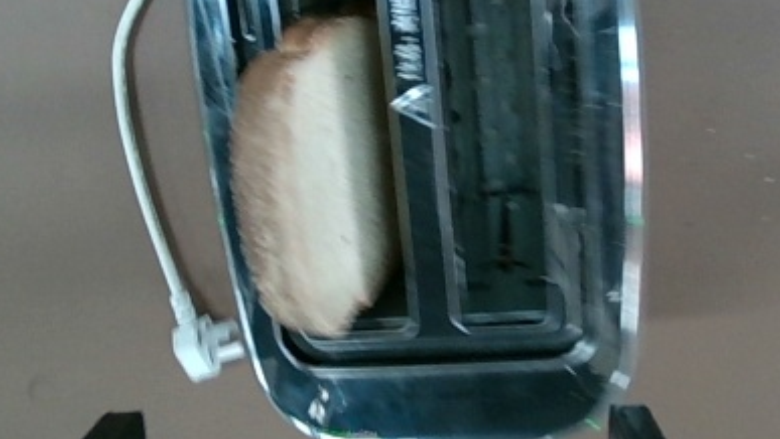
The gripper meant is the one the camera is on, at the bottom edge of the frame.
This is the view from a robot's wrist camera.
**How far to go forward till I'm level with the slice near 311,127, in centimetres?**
8

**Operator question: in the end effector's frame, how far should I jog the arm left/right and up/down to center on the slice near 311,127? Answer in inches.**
left: 1, then up: 2

